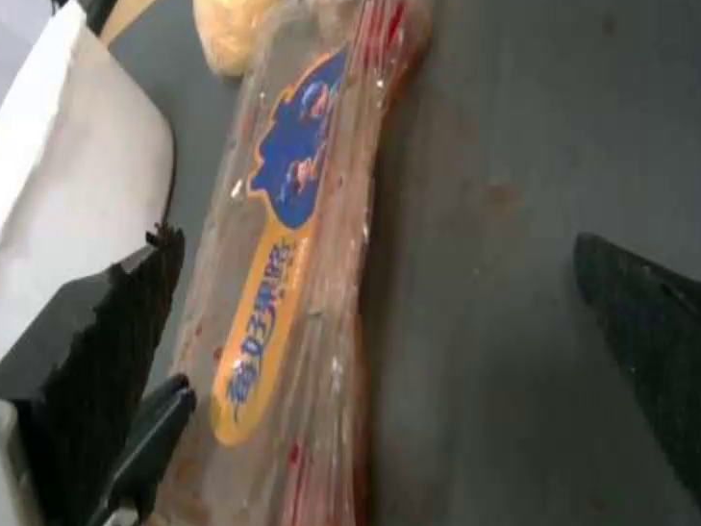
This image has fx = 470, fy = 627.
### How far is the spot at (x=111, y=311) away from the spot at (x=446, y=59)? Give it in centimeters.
16.1 cm

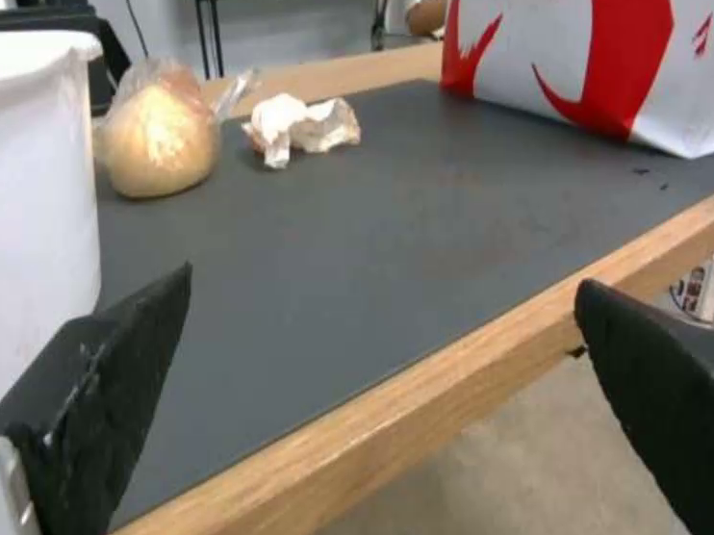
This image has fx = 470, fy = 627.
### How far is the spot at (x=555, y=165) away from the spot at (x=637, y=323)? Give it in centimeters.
27.9 cm

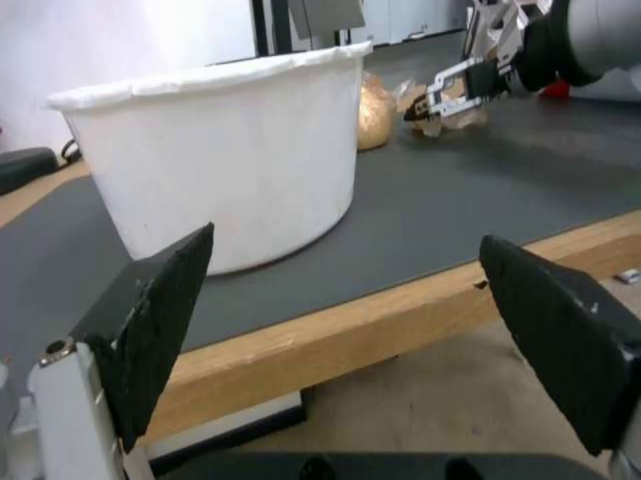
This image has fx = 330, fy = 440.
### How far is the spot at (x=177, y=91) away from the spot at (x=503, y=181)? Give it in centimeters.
24.9 cm

